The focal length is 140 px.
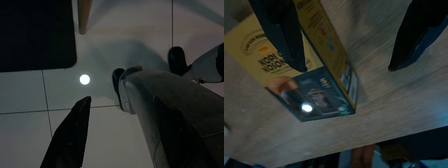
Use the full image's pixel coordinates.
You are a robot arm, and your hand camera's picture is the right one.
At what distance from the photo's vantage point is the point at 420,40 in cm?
7.1

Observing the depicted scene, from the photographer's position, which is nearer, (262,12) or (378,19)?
(262,12)

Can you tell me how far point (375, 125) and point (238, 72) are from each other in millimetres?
291

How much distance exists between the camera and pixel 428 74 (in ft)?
0.63

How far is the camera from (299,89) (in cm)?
15.5

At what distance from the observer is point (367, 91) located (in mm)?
234

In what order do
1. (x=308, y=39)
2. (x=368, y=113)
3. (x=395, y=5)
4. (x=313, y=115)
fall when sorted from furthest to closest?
(x=368, y=113) > (x=313, y=115) > (x=395, y=5) > (x=308, y=39)

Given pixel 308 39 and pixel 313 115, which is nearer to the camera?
pixel 308 39

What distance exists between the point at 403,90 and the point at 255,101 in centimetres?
30.9

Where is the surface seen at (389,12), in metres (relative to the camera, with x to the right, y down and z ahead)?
(0.059, -0.081, 0.150)

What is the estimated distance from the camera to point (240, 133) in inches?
18.13

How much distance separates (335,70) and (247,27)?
0.09 m

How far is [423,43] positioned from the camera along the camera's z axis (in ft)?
0.23

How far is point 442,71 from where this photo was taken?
186 millimetres

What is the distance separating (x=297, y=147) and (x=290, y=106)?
0.34 meters

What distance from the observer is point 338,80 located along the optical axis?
14.9 cm

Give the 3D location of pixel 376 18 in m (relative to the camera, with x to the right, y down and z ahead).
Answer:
(0.046, -0.077, 0.157)
